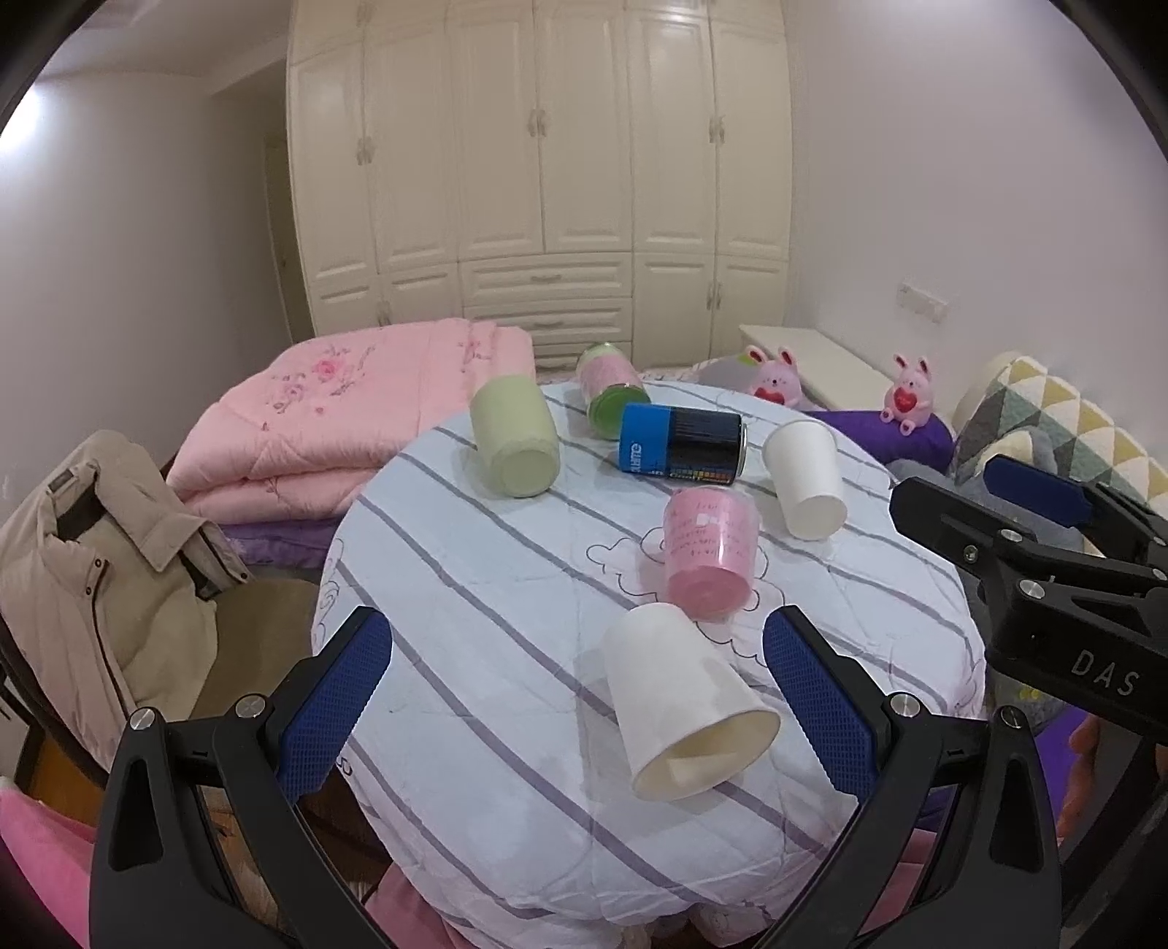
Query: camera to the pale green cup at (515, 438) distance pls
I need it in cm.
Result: 36.4 cm.
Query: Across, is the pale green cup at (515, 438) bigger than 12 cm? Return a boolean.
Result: False
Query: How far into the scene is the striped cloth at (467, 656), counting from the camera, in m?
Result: 0.254 m.
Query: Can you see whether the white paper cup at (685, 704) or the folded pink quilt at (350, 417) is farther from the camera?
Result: The folded pink quilt.
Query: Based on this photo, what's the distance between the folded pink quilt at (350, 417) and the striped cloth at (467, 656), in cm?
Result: 79.6 cm.
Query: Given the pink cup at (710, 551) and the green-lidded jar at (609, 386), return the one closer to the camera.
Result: The pink cup.
